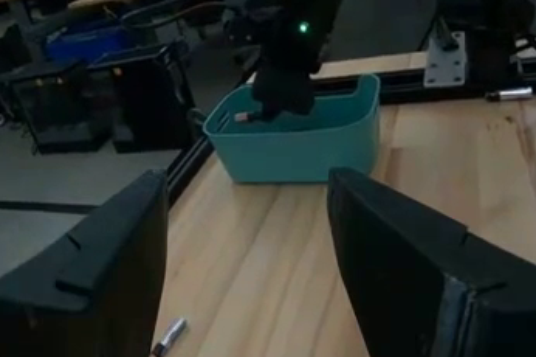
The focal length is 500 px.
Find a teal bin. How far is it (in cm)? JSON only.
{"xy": [287, 149], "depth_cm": 56.2}
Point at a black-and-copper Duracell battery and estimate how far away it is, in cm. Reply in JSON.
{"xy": [172, 334], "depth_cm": 43.4}
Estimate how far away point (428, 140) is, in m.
0.594
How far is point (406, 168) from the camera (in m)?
0.557
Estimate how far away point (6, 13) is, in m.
3.574
